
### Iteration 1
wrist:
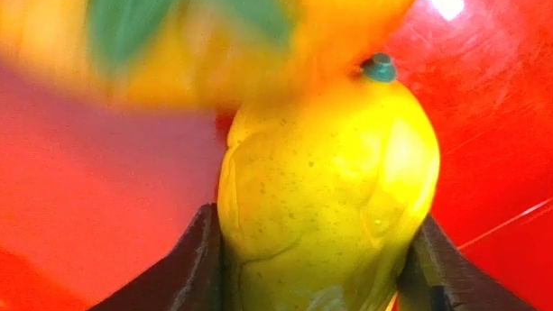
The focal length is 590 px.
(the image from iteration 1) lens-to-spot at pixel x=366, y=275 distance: 115 mm
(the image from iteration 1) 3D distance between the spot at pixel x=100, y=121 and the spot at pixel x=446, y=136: 100 mm

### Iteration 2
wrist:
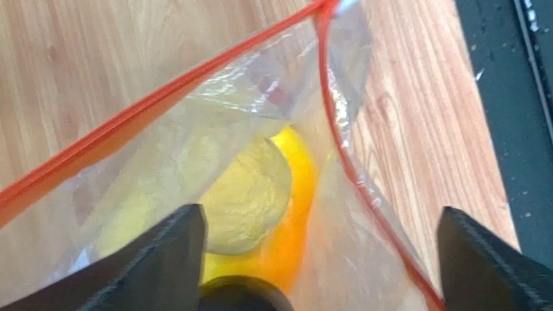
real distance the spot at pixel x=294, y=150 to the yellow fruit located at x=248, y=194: 39 mm
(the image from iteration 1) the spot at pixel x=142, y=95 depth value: 96 mm
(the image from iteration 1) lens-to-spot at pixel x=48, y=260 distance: 202 mm
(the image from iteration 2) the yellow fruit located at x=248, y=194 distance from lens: 368 mm
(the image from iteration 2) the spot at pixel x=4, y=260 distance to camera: 413 mm
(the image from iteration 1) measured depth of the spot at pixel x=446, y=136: 169 mm
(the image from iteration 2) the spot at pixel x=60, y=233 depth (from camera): 404 mm
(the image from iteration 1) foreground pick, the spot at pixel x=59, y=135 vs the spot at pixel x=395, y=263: the spot at pixel x=395, y=263
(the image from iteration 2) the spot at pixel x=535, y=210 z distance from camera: 342 mm
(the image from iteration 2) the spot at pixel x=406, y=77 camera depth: 355 mm
